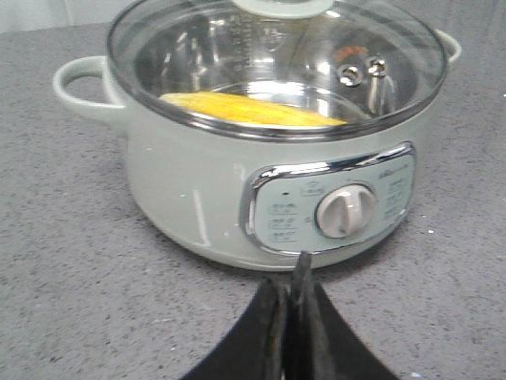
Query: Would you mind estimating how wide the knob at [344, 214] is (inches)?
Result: 1.5 inches
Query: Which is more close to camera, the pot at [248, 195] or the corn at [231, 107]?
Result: The pot
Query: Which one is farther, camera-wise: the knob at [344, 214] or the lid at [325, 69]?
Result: The lid
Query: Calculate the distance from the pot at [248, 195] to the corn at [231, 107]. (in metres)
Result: 0.104 metres
